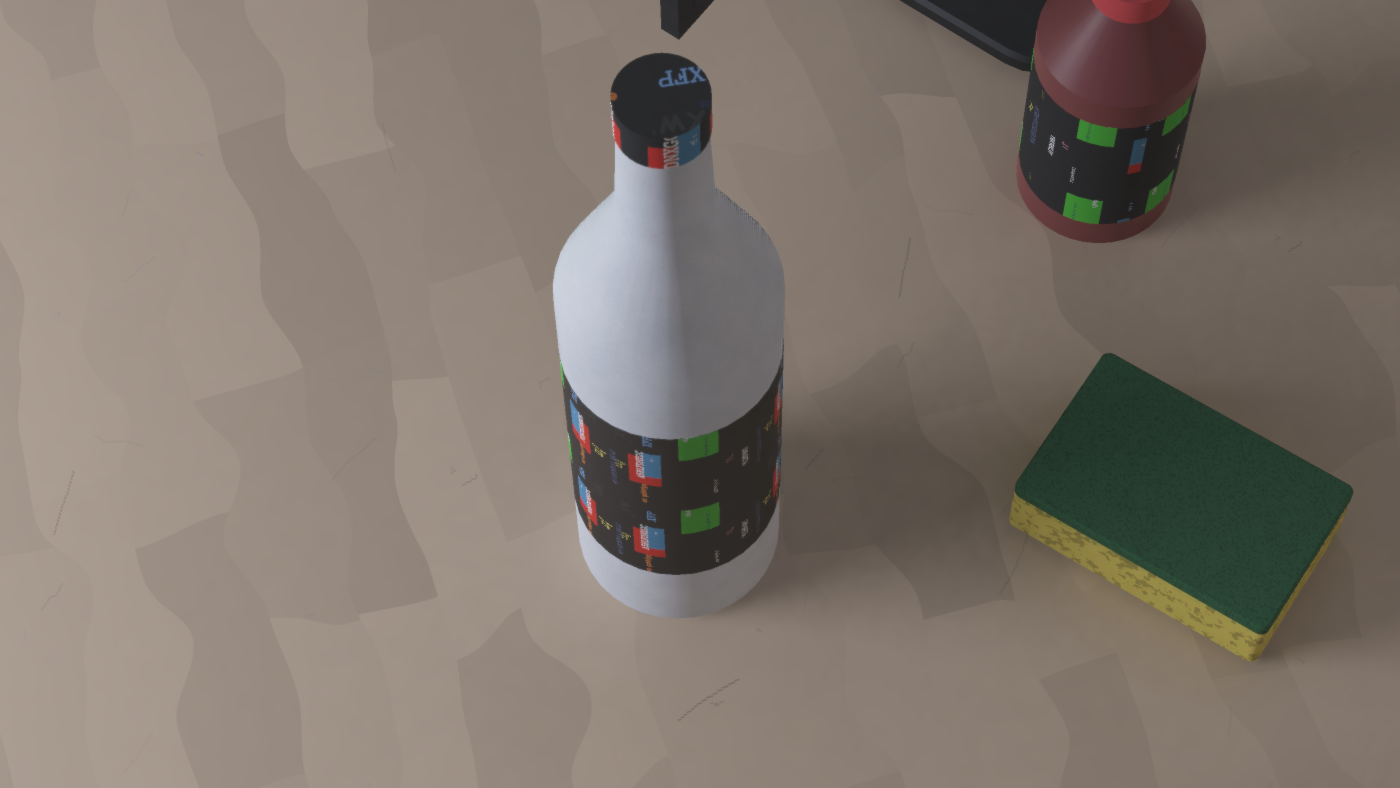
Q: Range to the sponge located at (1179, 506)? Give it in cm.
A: Approximately 116.2 cm.
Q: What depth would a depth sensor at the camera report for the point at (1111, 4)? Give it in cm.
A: Approximately 113.7 cm.
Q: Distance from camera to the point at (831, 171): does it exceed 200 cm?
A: No.
